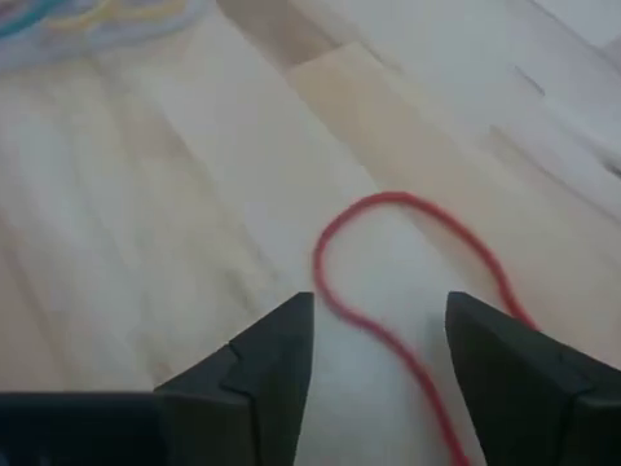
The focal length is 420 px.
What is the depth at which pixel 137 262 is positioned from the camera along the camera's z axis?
12.3 centimetres

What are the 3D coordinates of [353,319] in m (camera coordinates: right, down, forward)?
(0.012, 0.024, 0.118)

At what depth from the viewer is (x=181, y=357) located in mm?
111

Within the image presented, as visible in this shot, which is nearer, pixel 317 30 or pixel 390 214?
pixel 390 214

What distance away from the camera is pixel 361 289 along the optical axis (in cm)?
12.2

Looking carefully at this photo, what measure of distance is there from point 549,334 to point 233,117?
124mm

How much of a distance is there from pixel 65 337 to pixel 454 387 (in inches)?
4.06

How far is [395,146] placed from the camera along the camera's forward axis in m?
0.148

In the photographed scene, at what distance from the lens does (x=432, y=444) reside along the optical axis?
0.104 metres

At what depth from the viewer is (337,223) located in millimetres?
132

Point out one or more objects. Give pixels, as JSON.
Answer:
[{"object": "loose red band", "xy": [379, 332]}]

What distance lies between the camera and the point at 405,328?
4.62 inches

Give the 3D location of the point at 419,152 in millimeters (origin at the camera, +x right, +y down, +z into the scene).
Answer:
(39, -29, 148)

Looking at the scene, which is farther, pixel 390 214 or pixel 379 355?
pixel 390 214

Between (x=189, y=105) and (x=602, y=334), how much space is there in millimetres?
154

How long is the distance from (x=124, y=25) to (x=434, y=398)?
6.80 inches

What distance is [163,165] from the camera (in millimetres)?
139
